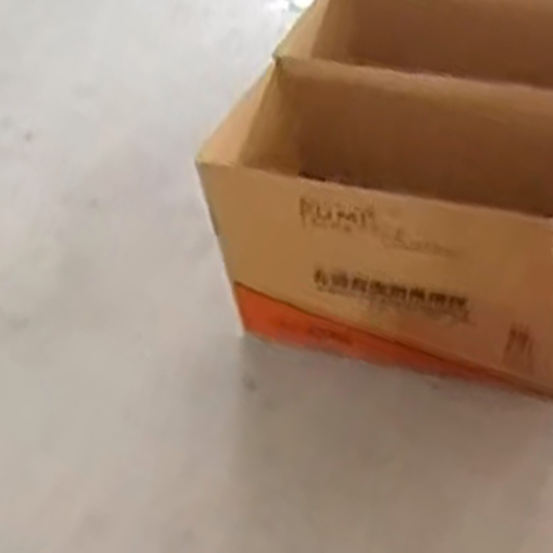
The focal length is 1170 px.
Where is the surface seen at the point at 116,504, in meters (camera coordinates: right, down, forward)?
(-0.141, 0.203, 1.086)

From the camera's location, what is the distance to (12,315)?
1.291 m

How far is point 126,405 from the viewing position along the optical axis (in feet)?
3.921

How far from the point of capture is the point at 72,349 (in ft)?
4.152

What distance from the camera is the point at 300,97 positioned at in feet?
3.655

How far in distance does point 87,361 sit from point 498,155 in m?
0.485

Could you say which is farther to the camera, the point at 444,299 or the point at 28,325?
the point at 28,325

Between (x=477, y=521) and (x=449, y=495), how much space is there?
0.034 m

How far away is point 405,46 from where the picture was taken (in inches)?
49.80

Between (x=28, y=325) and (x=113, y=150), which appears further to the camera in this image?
(x=113, y=150)

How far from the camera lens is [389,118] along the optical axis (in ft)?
3.561

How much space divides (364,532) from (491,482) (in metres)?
0.121

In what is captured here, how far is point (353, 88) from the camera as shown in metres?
1.088

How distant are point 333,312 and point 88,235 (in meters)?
0.411

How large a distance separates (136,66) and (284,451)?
680mm

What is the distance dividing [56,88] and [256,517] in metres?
0.735

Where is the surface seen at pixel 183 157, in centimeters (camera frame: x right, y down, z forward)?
(-11.6, -15.1, 149.8)

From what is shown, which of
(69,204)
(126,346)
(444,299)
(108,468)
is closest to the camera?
(444,299)

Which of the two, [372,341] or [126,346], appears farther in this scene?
[126,346]

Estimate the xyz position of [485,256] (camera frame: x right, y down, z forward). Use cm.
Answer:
(17.4, -1.6, 96.8)

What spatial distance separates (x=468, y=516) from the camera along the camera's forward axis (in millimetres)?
1026

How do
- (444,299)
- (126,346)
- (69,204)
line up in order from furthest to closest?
(69,204)
(126,346)
(444,299)

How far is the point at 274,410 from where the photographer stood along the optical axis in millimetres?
1163
